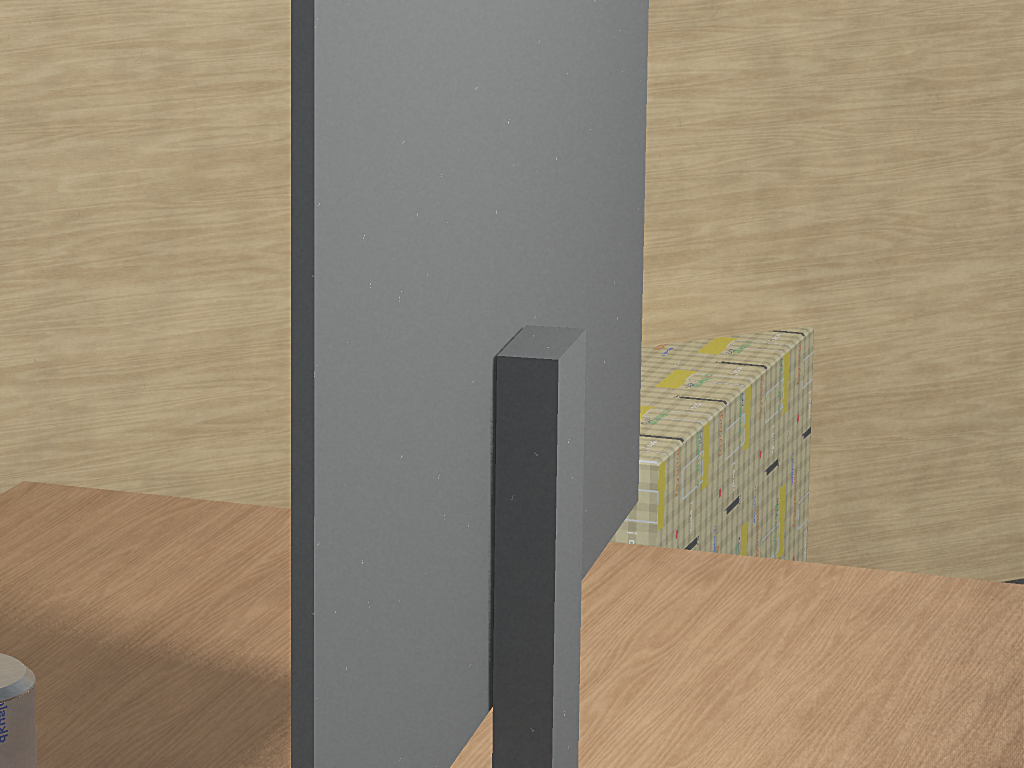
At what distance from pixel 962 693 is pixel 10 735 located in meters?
0.571

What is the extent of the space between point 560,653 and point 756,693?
0.455 metres

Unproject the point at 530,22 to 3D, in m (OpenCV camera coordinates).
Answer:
(0.007, -0.146, 1.638)

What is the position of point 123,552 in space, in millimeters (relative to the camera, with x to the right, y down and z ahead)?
(-223, 97, 2320)

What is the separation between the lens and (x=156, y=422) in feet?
14.591

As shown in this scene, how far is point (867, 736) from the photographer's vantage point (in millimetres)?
2023

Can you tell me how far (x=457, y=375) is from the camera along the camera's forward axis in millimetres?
1548

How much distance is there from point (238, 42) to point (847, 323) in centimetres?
91.0

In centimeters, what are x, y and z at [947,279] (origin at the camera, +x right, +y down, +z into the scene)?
(53.3, -12.8, 495.3)

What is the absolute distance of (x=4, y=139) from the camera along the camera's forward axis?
4.283 metres

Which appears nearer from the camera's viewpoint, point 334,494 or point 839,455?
point 334,494

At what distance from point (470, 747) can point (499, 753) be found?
0.352 metres

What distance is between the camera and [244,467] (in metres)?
4.515

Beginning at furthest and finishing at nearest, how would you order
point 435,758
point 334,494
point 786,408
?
point 786,408 > point 435,758 > point 334,494

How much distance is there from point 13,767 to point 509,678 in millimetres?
240

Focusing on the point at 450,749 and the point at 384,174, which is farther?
the point at 450,749

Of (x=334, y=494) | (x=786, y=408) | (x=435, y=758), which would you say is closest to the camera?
(x=334, y=494)

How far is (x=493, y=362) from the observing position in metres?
1.610

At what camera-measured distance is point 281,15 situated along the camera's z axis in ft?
14.487

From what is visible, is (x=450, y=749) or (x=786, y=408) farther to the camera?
(x=786, y=408)

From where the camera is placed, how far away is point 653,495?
425.8 cm

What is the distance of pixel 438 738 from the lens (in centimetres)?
155.6

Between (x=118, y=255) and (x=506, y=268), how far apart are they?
2791 mm
